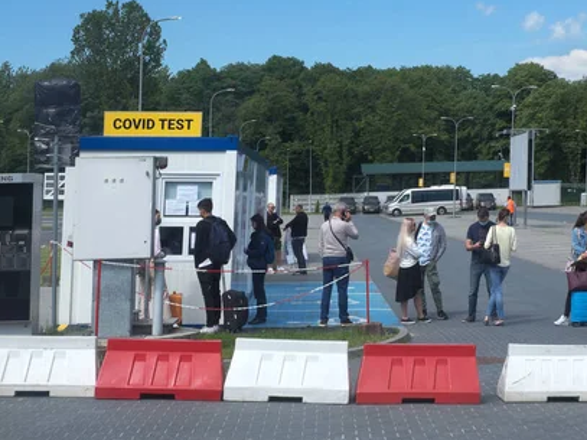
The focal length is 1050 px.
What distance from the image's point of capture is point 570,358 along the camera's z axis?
10360 millimetres

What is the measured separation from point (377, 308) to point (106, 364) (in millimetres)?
9500

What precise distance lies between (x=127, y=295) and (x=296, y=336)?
2.32 metres

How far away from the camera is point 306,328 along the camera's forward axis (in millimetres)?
15335

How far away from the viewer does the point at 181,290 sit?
52.9ft

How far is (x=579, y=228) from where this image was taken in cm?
1662

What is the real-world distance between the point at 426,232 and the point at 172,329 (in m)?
4.53

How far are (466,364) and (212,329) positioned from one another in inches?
206

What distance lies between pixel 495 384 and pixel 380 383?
1726 millimetres

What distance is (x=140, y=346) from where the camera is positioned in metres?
10.6

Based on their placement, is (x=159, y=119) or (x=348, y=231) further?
(x=159, y=119)

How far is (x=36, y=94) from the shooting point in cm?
1531

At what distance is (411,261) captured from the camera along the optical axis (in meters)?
16.4

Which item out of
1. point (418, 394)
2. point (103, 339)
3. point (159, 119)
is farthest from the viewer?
point (159, 119)

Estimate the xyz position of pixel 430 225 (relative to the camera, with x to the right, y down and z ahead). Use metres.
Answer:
(2.19, 0.09, 16.85)

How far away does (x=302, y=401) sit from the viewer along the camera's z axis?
10.3 metres

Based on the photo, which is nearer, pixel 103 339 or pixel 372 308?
pixel 103 339

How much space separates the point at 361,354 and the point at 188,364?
3.31 meters

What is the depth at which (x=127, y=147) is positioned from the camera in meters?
16.3

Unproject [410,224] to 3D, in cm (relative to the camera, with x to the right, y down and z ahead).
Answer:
(184, 7, 1656)

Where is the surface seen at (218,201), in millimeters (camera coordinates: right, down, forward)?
(-1155, -289, 16278)

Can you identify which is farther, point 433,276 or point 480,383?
point 433,276

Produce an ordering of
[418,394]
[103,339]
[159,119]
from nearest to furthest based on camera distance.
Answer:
[418,394] → [103,339] → [159,119]
